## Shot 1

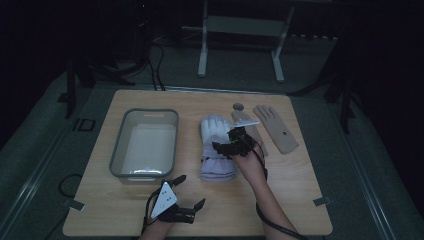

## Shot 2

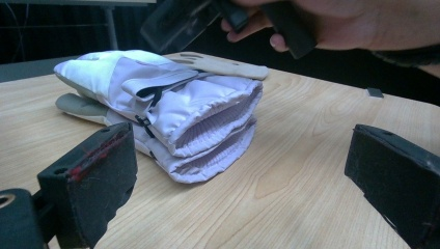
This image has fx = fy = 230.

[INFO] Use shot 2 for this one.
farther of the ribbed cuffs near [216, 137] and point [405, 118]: Point [405, 118]
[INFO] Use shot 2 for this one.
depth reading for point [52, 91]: 0.36 metres
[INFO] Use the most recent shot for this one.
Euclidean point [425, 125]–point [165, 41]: 0.35 metres
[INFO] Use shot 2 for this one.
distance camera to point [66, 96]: 0.29 metres
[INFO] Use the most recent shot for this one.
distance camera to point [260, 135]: 0.26 metres
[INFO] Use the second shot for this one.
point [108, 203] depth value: 0.07 metres
